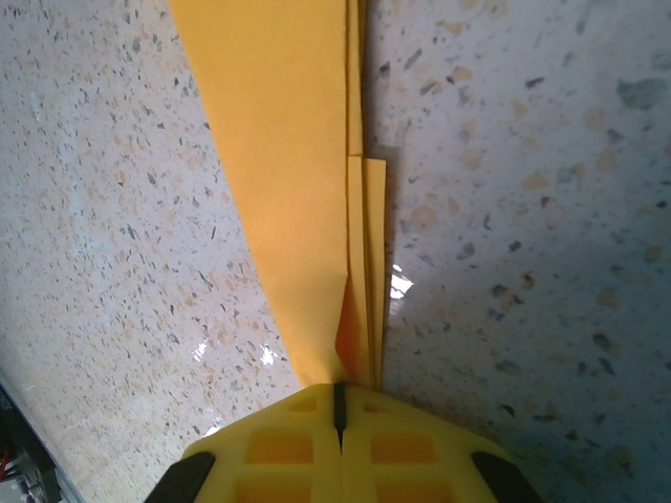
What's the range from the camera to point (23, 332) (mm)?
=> 273 mm
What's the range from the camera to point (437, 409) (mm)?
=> 79 mm
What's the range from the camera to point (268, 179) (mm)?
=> 84 mm
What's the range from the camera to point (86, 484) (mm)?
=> 284 mm
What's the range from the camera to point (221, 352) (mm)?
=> 123 mm
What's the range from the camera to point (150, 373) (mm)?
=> 160 mm
